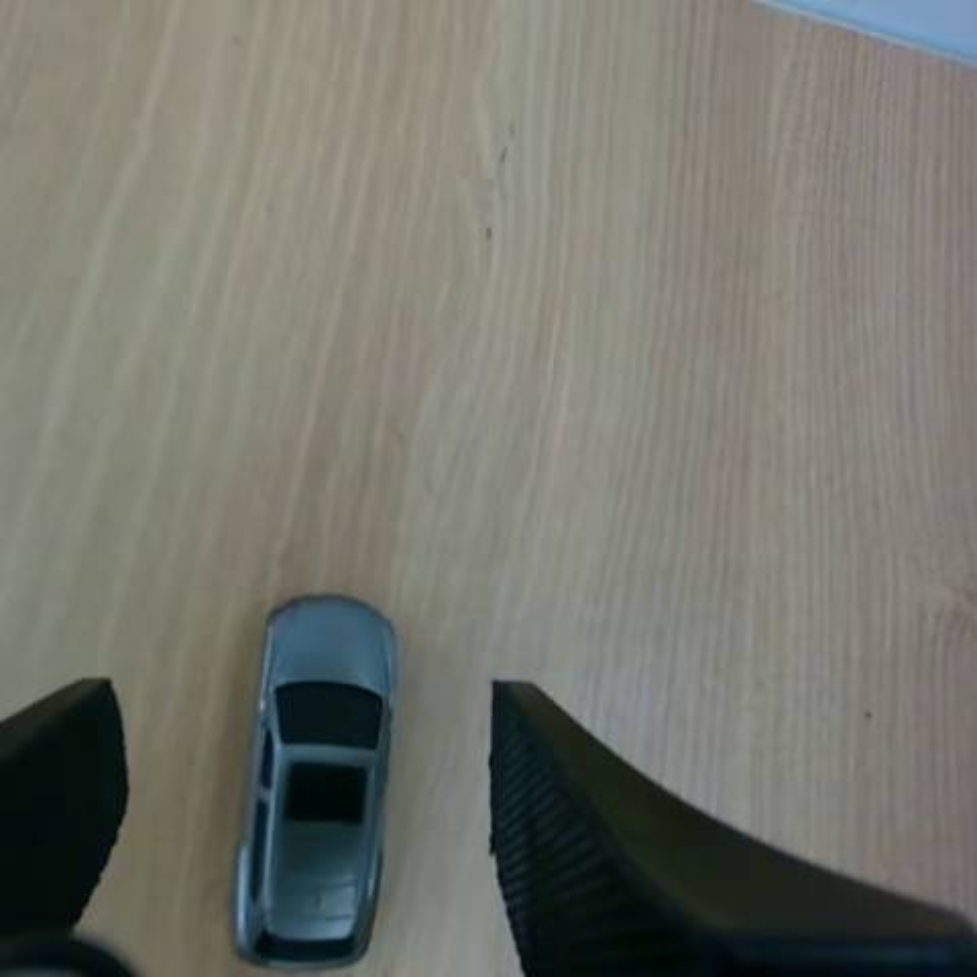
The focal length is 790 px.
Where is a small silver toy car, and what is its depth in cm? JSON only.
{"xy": [322, 809], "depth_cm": 14.0}
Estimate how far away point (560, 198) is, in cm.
20.1
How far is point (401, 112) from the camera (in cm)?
19.9
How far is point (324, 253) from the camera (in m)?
0.187
